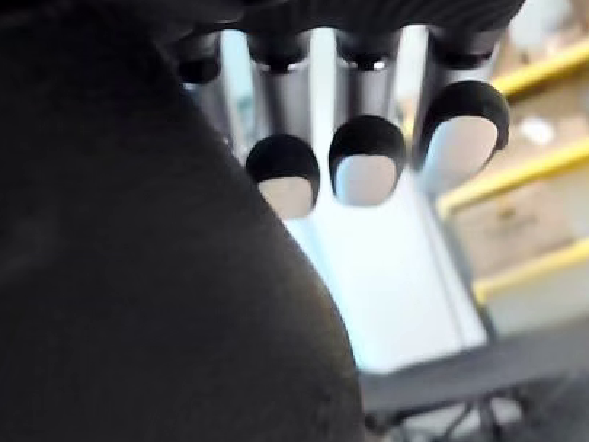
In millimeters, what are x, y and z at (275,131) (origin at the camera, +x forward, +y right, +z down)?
(129, -6, -26)

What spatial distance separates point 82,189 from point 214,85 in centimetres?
7.3

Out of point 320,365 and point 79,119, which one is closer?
point 79,119

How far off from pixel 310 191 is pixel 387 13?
60mm

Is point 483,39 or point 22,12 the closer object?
point 22,12

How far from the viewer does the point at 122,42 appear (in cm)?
6.2

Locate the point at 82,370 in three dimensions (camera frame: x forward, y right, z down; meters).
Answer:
(0.055, -0.026, 0.018)

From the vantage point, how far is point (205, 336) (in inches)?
3.14

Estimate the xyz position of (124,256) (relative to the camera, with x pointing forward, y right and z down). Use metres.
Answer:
(0.057, -0.022, 0.005)

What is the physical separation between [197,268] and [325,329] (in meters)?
0.059

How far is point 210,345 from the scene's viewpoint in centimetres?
8.1

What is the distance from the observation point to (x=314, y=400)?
4.40 inches

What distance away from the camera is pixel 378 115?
0.425 feet

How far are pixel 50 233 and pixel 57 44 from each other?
2.5cm

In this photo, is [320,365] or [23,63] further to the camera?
[320,365]

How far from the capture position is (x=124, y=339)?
0.195 feet

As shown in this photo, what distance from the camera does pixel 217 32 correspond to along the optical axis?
0.118m

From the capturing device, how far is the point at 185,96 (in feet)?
0.229

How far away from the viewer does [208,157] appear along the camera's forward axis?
0.068 m

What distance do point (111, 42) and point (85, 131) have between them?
0.045ft

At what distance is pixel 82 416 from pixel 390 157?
0.113 meters
